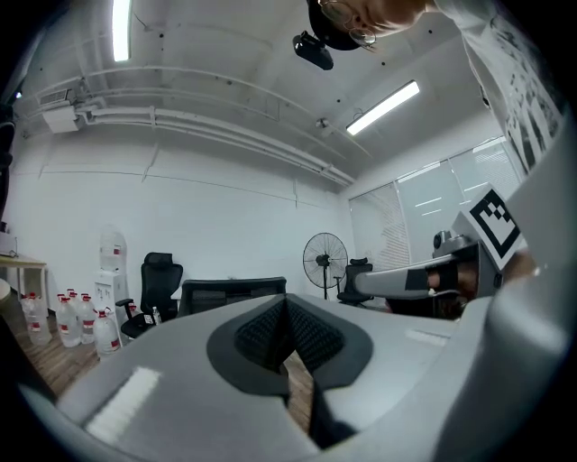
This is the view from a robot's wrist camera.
Now find how far the surface at (203, 151) is from the surface at (178, 199). Answer in m. Leave out the unit.
=> 0.93
Camera distance of the surface at (285, 238)? Answer in m. Leave out the unit.
=> 2.32
Is it more than 6 meters from the camera to the surface at (301, 217)? True or false?
=> false
What's the straight distance from the surface at (285, 238) over to the surface at (301, 217)? Answer in m. Leave out the unit.
=> 0.59
